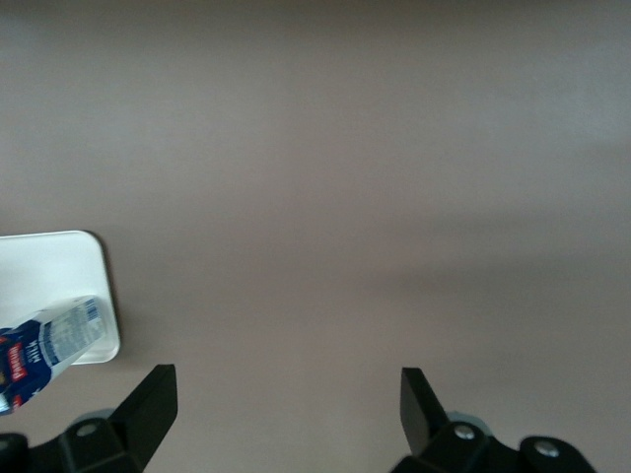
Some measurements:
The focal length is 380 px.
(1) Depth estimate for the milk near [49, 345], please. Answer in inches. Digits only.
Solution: 19
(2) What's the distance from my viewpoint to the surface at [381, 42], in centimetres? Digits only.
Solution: 53
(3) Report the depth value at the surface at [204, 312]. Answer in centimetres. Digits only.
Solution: 61
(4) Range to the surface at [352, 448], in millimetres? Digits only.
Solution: 658
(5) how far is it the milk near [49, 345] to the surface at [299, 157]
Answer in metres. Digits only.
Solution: 0.42
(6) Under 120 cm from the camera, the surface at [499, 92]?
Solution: Yes
